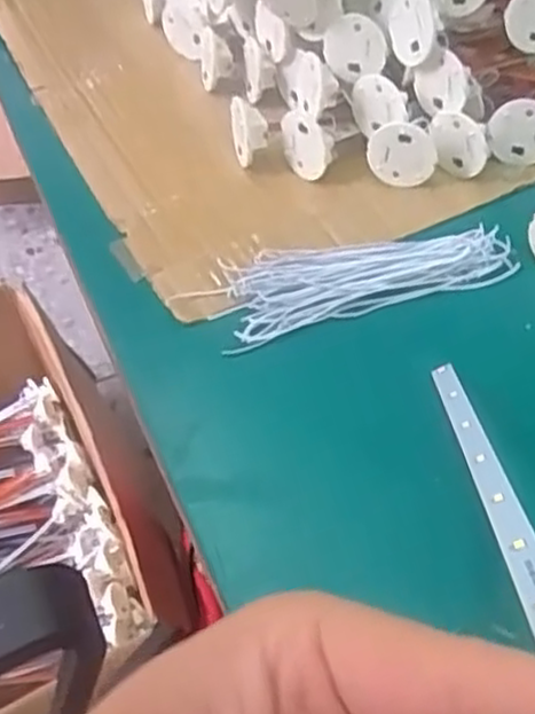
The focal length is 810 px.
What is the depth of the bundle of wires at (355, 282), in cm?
40.8
